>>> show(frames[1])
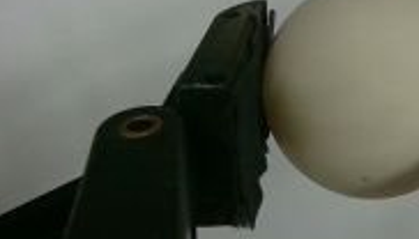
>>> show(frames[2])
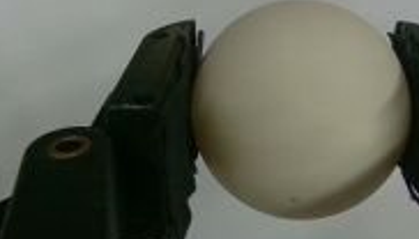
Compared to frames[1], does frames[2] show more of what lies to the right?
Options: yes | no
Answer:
yes
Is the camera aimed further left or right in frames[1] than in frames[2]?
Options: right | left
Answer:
left
